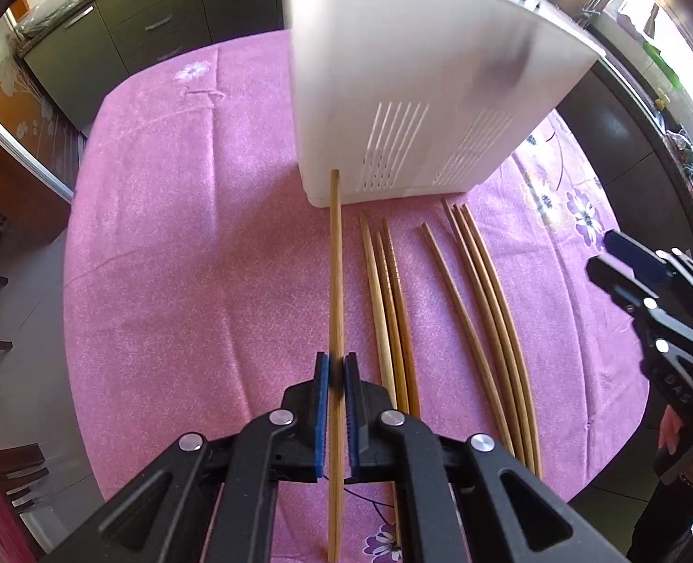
Q1. distance the pink-clothed worktop near (187, 264) and the white utensil holder near (412, 101)
A1. 0.164 metres

Q2. Could you estimate how far the white utensil holder near (412, 101) is from the camera?
A2. 0.101 metres

Q3. Estimate the distance between the camera and point (445, 183).
A3. 0.181 metres

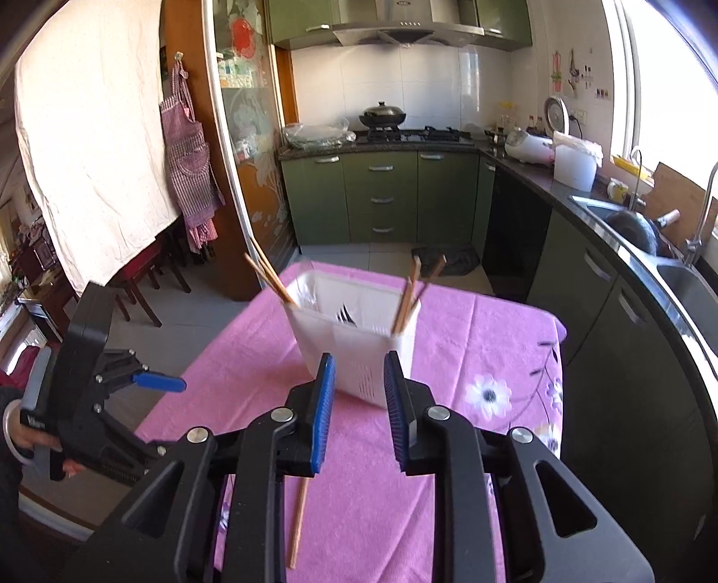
Q4. distance point (200, 366) and the holder near (355, 305)
A4. 0.314 metres

Q5. Could you estimate how far the holder near (355, 305) is from the camera?
A5. 0.320 metres

Q6. Estimate the distance between the camera and point (455, 277).
A6. 1.719 metres

